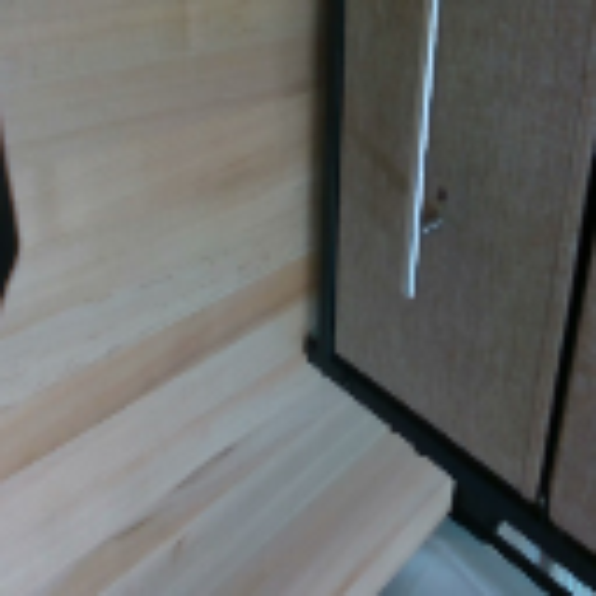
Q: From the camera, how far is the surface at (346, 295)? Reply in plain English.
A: The surface at (346, 295) sits 52 cm from the camera.
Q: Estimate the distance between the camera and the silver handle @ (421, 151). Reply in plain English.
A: The distance from the camera to the silver handle @ (421, 151) is 42 cm.
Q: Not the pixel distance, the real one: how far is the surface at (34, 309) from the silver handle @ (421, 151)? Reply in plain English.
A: The straight-line distance between the surface at (34, 309) and the silver handle @ (421, 151) is 28 cm.
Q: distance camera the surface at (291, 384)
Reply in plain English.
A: Looking through the camera, the surface at (291, 384) is about 56 cm away.
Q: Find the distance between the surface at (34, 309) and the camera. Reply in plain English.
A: The surface at (34, 309) appears at a camera distance of 37 cm.
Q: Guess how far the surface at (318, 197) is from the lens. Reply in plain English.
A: The depth of the surface at (318, 197) is 53 cm.
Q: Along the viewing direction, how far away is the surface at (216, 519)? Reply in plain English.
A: The z-distance from the camera to the surface at (216, 519) is 53 cm.
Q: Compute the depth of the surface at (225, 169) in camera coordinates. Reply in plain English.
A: The surface at (225, 169) lies at roughly 45 cm from the camera.
